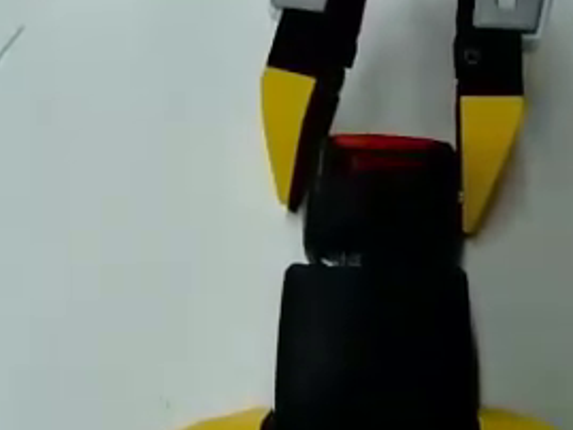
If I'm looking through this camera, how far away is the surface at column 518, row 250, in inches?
5.8 in.
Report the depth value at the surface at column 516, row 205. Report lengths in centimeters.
15.6 cm.
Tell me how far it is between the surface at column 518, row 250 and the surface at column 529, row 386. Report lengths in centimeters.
5.1 cm.
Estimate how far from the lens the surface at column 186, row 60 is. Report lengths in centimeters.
23.7 cm.
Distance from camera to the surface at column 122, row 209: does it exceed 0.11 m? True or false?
True.
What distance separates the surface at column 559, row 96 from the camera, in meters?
0.184 m.
